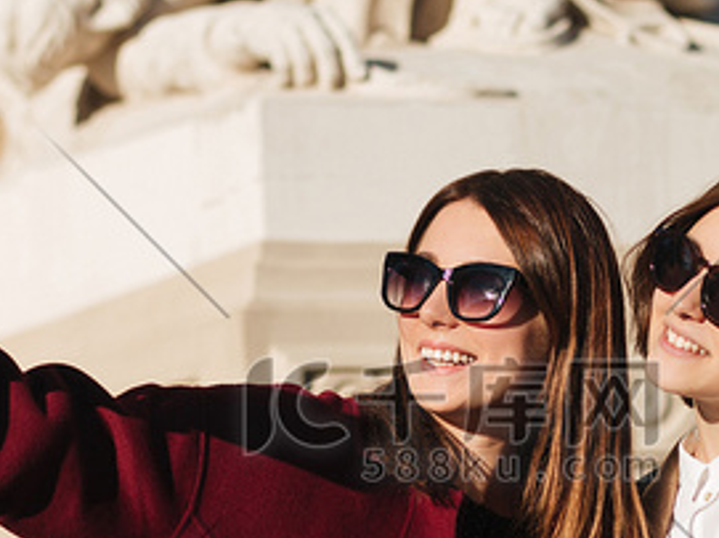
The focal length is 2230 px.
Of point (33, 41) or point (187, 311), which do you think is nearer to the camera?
point (187, 311)

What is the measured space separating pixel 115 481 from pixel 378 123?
191 centimetres

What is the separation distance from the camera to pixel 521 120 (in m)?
3.96

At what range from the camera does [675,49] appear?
14.7 ft

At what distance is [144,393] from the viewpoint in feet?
6.99

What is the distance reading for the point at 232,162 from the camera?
3861 millimetres

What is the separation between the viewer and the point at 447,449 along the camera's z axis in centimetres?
221

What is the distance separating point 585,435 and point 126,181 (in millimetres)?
2216

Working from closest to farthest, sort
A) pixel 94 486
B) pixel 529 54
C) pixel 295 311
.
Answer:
pixel 94 486 < pixel 295 311 < pixel 529 54

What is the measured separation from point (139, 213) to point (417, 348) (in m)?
2.08

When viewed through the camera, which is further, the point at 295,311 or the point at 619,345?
the point at 295,311

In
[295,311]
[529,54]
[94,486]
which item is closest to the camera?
[94,486]

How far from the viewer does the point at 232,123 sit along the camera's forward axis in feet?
12.7

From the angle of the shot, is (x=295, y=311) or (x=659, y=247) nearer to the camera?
(x=659, y=247)

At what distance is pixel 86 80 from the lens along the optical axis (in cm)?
476

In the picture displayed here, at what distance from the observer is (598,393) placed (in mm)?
2155

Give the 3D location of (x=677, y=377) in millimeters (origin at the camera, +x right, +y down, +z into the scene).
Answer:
(299, 102, 2082)

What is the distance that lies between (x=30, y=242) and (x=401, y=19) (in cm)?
93

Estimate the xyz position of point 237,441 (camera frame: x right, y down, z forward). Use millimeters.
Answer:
(-117, 165, 2131)

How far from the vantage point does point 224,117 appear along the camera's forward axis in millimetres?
3892

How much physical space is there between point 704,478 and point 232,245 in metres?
1.77

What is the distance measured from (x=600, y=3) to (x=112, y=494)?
2.75 meters

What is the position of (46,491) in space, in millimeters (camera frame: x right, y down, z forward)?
(-278, 198, 1983)
